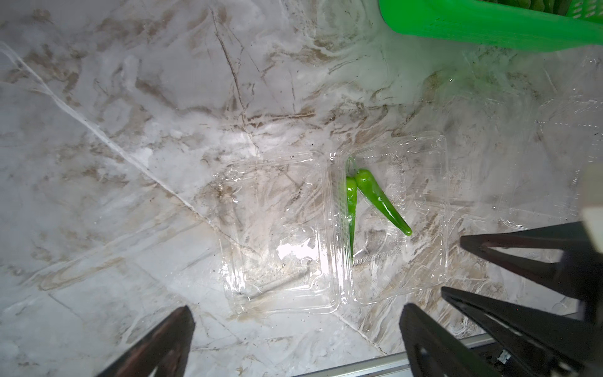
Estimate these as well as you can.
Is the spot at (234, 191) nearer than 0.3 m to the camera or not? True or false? True
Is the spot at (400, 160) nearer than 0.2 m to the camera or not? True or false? False
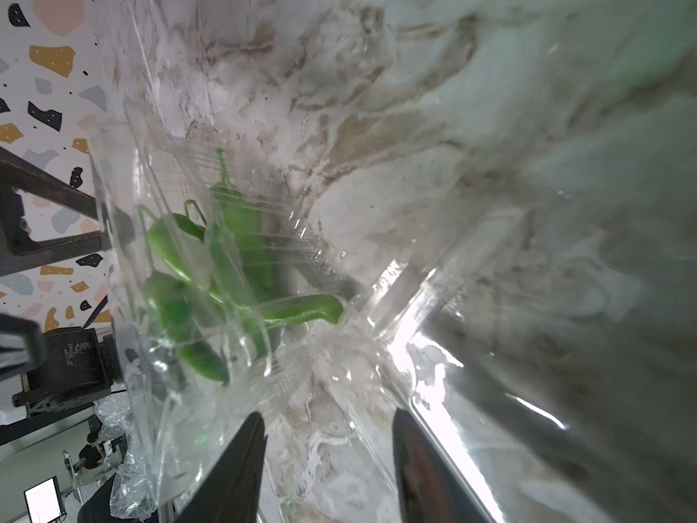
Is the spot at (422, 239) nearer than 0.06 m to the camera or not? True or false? False
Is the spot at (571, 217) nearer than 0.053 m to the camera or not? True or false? False
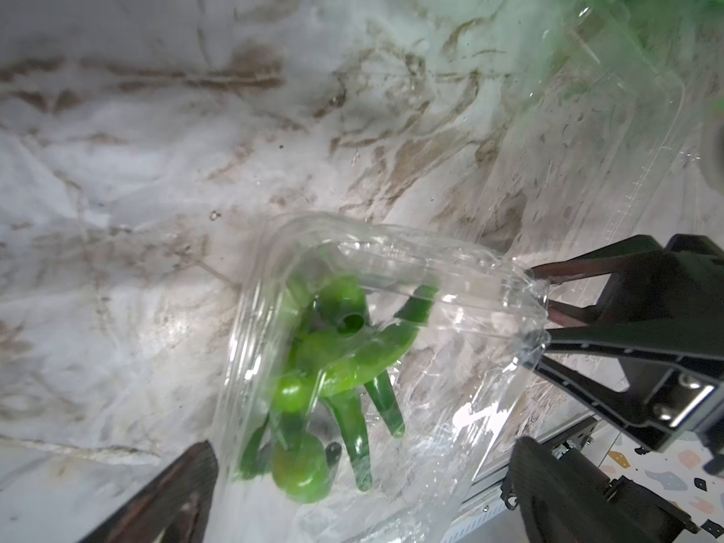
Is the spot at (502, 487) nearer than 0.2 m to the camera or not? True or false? False
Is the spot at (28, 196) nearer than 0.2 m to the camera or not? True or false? True
